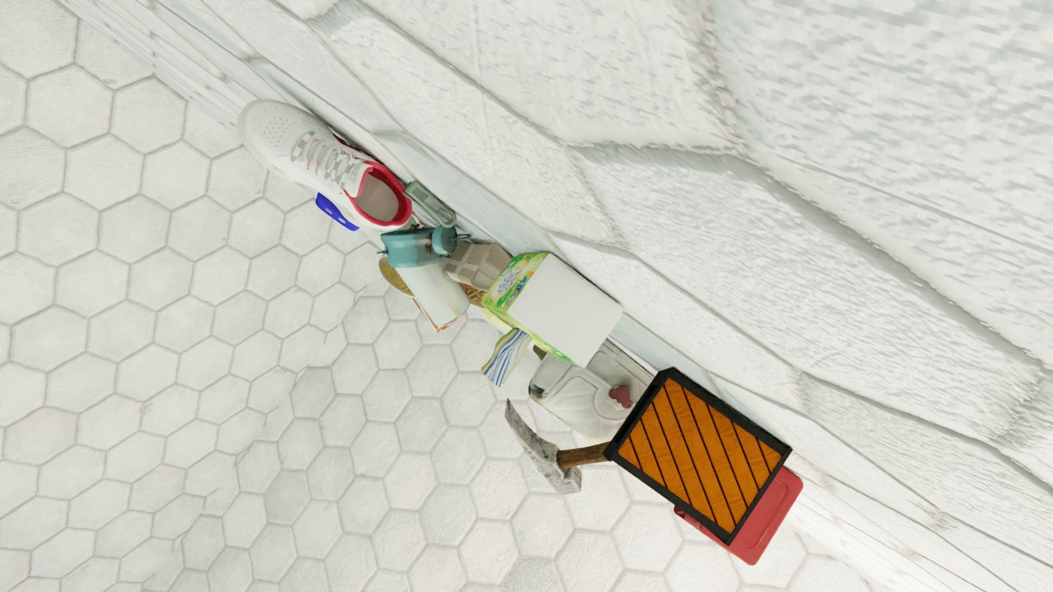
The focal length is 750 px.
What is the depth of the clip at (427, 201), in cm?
92.5
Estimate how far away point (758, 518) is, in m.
1.082
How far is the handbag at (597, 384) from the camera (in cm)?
115.8
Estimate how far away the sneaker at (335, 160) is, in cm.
93.3
